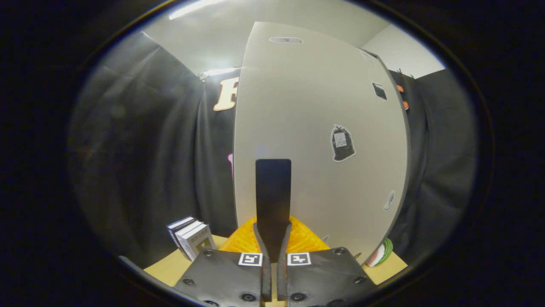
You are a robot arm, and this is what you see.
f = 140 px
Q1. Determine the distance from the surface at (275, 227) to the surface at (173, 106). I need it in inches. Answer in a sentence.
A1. Measured point to point, the surface at (275, 227) and the surface at (173, 106) are 33 inches apart.

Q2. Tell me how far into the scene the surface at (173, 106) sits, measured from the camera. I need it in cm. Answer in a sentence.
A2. From the lens, the surface at (173, 106) is about 57 centimeters away.

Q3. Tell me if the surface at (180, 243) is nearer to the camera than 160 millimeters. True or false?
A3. False

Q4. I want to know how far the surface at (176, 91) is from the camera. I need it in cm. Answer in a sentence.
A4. The estimated depth of the surface at (176, 91) from the camera is 56 centimeters.

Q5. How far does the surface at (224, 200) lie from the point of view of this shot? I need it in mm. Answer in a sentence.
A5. The estimated depth of the surface at (224, 200) from the camera is 747 millimeters.

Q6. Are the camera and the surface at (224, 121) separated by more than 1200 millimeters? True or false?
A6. False

